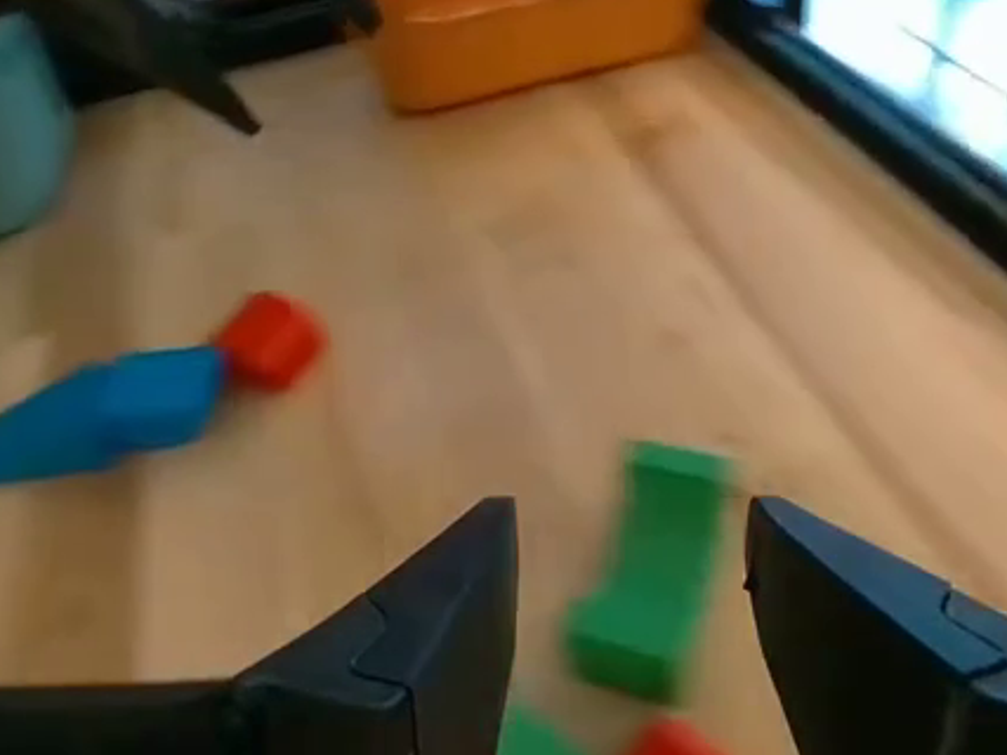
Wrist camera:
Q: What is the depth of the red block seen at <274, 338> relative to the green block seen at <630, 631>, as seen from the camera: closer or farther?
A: farther
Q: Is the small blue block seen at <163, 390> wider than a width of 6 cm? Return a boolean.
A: False
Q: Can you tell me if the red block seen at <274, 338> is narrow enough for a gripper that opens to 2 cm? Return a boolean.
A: False
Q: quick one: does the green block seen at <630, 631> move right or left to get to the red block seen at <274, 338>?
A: left
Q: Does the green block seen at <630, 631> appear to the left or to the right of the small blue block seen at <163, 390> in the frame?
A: right
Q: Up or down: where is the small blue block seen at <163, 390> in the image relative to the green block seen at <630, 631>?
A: up
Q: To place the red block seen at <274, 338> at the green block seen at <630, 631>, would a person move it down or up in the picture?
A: down
